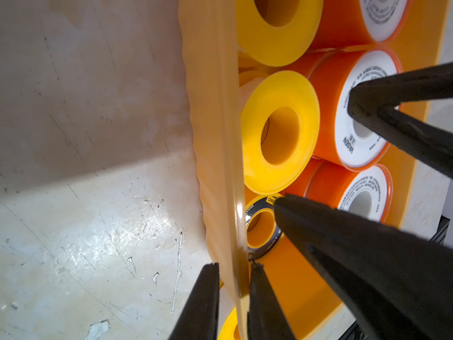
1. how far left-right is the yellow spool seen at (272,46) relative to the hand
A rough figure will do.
2 cm right.
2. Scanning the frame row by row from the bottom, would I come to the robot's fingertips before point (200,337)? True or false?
False.
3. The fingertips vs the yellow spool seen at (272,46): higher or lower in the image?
Lower.
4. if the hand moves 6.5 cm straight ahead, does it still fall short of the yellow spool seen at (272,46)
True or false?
false
